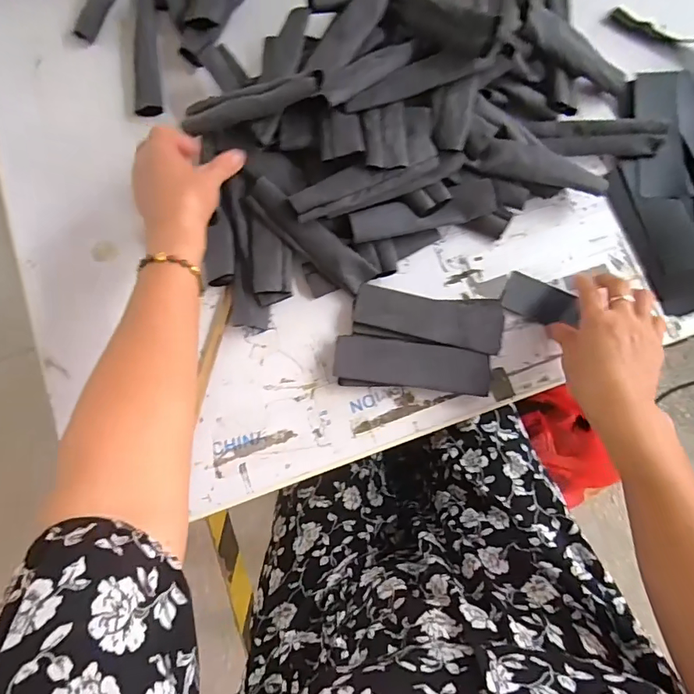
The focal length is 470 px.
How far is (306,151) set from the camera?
471mm

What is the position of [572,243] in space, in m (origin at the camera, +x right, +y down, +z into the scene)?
(0.245, -0.112, 0.506)

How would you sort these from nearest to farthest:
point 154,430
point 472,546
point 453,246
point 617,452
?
point 154,430
point 617,452
point 472,546
point 453,246

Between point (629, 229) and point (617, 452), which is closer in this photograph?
point (617, 452)

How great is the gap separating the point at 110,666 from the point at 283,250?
370 mm

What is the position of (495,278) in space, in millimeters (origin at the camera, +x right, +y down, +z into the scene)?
(159, -73, 497)

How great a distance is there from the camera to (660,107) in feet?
1.698

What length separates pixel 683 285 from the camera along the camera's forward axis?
1.585 feet

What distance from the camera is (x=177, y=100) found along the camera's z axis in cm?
54.2

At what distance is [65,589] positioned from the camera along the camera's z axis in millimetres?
210

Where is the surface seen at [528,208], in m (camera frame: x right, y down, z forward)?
(0.199, -0.152, 0.511)

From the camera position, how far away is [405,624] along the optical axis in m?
0.346

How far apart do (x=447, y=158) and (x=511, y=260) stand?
12.8 centimetres

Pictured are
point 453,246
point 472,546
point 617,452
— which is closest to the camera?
point 617,452

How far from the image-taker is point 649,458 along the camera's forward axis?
1.170 ft

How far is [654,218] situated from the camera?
1.639 feet

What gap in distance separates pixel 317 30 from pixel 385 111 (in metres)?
0.127

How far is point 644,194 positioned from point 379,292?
1.024ft

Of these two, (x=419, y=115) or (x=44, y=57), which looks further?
(x=44, y=57)

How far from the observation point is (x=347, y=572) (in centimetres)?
47.1

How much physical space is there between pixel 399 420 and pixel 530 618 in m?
0.194

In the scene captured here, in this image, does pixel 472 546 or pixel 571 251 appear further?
pixel 571 251

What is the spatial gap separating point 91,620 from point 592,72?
641 mm
